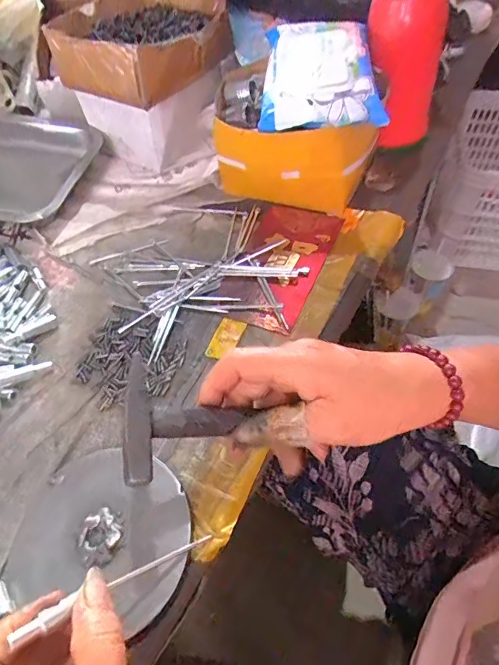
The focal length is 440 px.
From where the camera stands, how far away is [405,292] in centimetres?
98.9

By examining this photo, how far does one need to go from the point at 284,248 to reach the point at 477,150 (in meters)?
1.30

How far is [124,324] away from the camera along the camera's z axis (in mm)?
425

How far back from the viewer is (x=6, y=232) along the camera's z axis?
0.53 meters

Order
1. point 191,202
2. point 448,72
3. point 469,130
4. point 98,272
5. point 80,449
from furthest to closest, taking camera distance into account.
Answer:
point 469,130 > point 448,72 > point 191,202 > point 98,272 > point 80,449

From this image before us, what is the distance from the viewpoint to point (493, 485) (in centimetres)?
43.5

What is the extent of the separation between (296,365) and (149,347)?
0.19m

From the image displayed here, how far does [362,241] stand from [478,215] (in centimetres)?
88.7

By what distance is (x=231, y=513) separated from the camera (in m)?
0.31

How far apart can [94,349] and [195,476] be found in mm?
164

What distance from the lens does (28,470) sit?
0.35 metres

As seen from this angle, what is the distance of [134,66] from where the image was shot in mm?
439

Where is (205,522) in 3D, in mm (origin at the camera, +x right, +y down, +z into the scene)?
(-31, 135, 310)

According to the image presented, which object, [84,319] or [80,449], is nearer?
[80,449]

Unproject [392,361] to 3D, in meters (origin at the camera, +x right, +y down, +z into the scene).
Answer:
(0.092, 0.019, 0.282)

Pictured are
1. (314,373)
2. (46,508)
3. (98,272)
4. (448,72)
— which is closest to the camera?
(314,373)

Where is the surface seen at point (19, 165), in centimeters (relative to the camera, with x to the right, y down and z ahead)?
(-31.4, -22.8, 59.6)

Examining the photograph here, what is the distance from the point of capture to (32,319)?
0.43 metres

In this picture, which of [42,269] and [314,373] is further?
[42,269]

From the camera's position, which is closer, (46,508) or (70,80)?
(46,508)

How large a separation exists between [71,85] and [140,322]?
31.7 cm

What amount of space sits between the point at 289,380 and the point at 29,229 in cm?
41.3

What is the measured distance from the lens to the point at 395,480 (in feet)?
1.38
